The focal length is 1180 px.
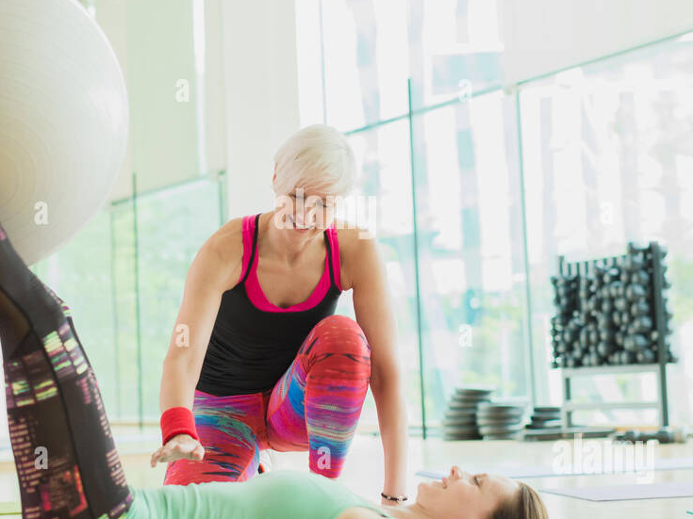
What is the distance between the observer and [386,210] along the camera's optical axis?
9.07m

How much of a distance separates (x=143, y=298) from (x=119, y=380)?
1.60 ft

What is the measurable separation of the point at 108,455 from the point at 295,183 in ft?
2.43

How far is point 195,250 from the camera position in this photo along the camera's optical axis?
260 inches

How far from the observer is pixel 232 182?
6.73m

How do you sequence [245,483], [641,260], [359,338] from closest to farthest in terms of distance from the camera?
[245,483] < [359,338] < [641,260]

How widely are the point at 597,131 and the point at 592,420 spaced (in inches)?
71.9

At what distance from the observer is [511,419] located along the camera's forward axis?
7181 mm

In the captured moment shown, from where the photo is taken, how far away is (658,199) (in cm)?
702

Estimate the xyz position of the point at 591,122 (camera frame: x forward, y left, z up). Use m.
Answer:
(7.39, -1.53, 0.85)

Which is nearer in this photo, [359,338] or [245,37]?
[359,338]

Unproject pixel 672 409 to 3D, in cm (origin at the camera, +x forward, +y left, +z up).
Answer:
(704, -194, -89)

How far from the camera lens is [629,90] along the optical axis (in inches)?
281

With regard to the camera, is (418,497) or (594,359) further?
(594,359)

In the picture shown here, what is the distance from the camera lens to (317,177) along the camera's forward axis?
7.34ft

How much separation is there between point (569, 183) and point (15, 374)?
6.28 m

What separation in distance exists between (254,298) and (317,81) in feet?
24.1

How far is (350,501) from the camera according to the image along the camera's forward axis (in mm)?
1772

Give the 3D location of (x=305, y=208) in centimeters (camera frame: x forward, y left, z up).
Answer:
(229, 8, 10)

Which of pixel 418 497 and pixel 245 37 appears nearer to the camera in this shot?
pixel 418 497

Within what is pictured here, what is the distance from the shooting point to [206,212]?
676cm

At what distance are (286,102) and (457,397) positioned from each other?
2148mm

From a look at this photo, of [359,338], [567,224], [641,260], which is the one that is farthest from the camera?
[567,224]
